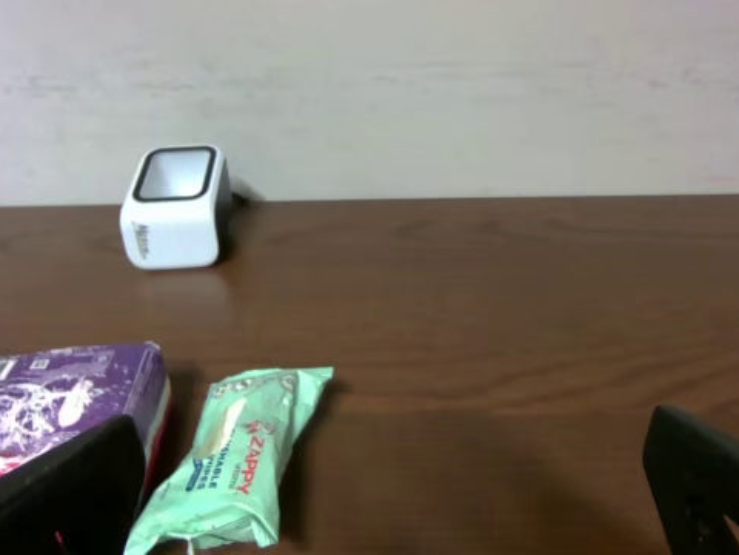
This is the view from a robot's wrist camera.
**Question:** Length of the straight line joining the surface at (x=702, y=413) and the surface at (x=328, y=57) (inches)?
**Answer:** about 18.2in

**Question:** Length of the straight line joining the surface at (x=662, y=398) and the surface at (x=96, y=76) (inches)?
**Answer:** about 24.2in

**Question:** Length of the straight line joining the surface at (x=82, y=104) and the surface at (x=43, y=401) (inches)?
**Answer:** about 16.9in

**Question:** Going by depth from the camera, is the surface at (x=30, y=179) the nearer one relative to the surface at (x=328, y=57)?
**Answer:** no

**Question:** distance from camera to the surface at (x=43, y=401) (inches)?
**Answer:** about 10.1in

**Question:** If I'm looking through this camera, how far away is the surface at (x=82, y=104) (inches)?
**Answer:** about 22.2in

